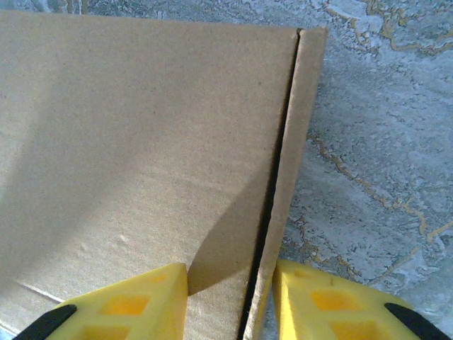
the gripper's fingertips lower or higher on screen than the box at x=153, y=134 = lower
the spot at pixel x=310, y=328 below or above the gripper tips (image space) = below
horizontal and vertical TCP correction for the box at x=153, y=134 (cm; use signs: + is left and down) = [3.2, -3.6]
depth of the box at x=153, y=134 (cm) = 11.6
